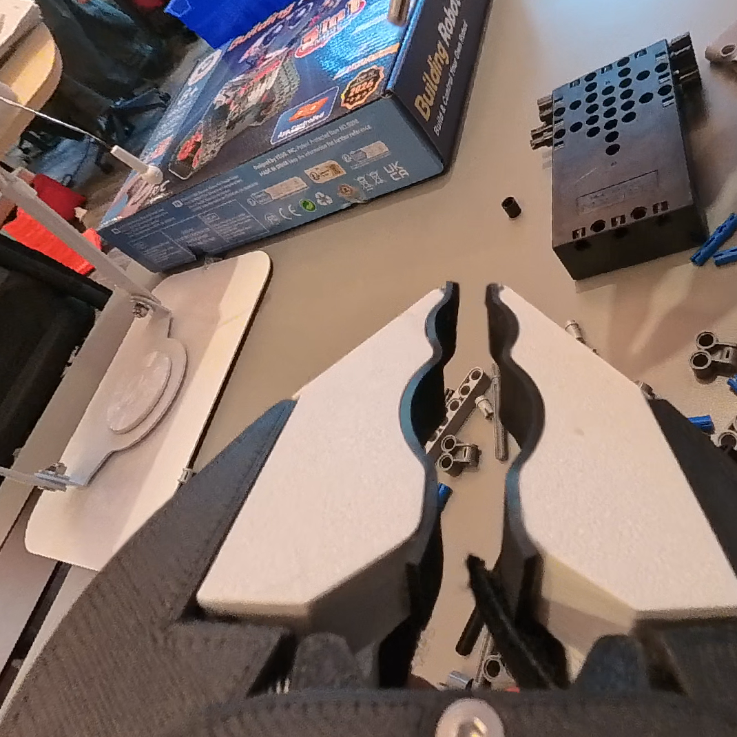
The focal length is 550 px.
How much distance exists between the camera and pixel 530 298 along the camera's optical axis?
9.57 inches

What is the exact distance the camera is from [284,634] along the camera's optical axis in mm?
65

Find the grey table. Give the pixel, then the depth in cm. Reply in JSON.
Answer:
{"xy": [530, 235], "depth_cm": 26.1}

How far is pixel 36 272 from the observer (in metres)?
1.31

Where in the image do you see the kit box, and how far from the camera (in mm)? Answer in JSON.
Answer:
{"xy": [315, 91], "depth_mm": 352}

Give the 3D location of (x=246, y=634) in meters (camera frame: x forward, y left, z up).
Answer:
(0.066, 0.012, -0.029)

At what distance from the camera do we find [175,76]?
157.64 inches

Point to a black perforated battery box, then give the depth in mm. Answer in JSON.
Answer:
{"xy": [623, 163], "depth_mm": 210}

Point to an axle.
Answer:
[499, 413]

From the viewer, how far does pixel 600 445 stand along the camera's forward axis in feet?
0.26

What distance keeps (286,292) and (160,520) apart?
1.026 feet

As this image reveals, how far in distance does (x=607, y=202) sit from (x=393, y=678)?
0.20m

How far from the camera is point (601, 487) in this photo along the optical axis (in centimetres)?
7.4

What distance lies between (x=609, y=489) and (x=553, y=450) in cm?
1.1

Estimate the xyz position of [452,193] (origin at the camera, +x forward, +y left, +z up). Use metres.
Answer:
(0.318, -0.053, 0.103)

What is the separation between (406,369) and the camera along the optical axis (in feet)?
0.34

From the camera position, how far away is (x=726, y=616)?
57 millimetres

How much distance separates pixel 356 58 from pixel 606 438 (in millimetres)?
327
